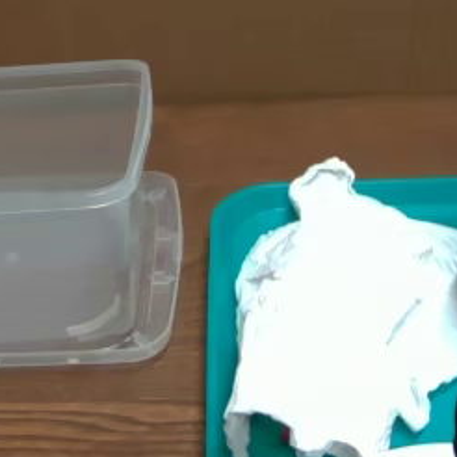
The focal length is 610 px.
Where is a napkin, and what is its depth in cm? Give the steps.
Location: (365, 324)
Edges: (236, 280), (431, 391)
Apparent span = √((431 − 236)² + (391 − 280)²) = 224 px
True span ≈ 11.7 cm
Distance = focal length × true span / apparent span = 610 × 11.7 / 224 = 31.9 cm
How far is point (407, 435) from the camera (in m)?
0.272
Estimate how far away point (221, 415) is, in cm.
28.8
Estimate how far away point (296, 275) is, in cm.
32.7
